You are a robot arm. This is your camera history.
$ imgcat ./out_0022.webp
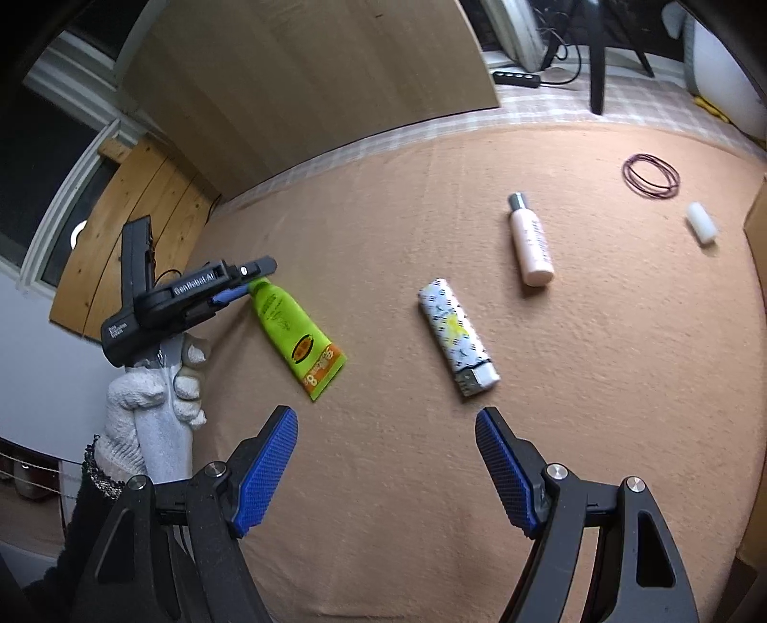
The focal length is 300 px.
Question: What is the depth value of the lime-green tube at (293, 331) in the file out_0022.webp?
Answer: ~257 mm

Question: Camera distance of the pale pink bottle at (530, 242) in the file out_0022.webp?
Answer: ~169 mm

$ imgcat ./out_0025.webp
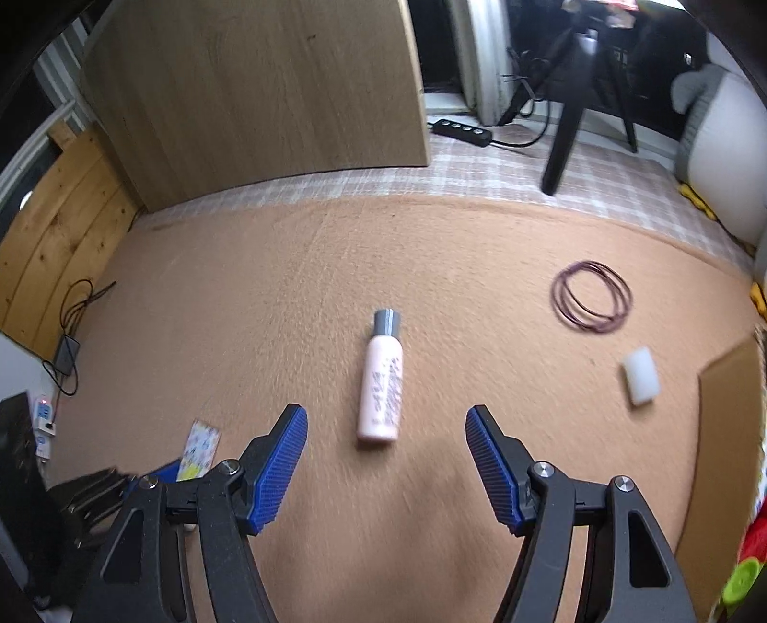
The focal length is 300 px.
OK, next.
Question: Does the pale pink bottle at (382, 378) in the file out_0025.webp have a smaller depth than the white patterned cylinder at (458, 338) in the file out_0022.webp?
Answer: yes

